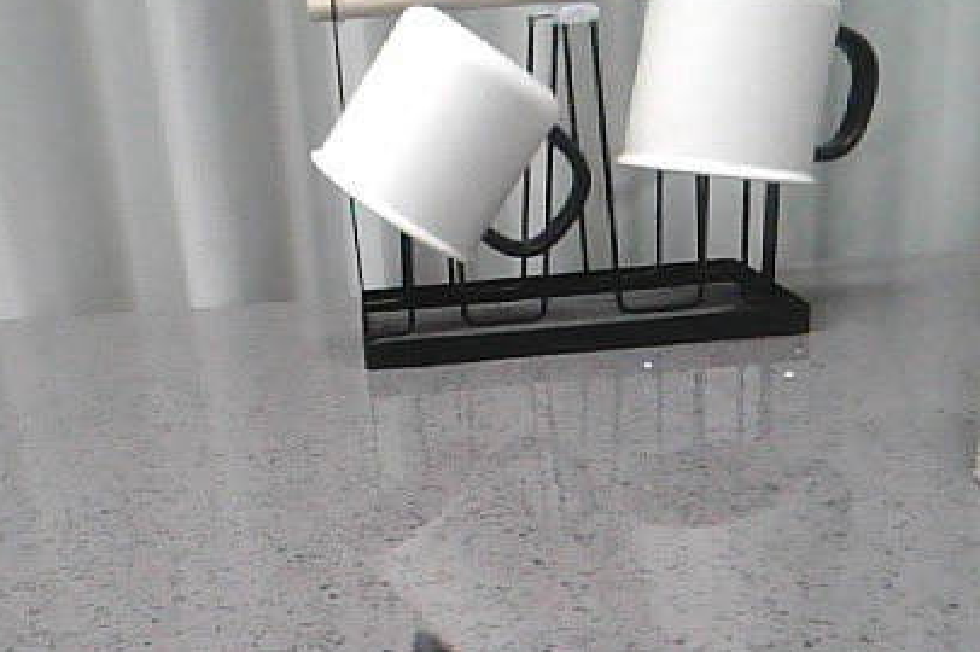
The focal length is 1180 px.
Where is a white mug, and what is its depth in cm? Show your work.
Location: (442, 124)
Edges: (411, 233), (520, 69)
Apparent size = sqrt((520 - 411)**2 + (233 - 69)**2) = 197 px
Real size ~ 8.6 cm
Distance from the camera = focal length * real size / apparent size = 1180 * 8.6 / 197 = 51.5 cm
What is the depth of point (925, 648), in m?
0.314
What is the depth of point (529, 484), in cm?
44.3
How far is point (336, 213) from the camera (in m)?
0.775
